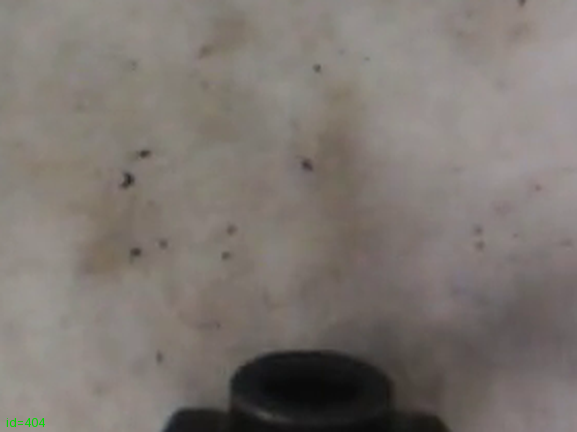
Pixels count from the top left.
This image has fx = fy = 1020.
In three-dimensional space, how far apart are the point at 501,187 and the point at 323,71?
2.4cm.
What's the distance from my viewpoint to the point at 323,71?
11.6cm.
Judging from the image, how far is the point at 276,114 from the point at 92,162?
2.3cm.
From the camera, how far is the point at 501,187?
11.8cm.
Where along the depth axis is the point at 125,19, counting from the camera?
11.6cm.
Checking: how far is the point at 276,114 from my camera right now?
11.8cm.
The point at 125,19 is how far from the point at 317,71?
2.3cm.
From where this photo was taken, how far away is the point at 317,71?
11.6cm.
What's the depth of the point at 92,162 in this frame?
12.1cm.
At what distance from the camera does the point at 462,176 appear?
11.8cm.
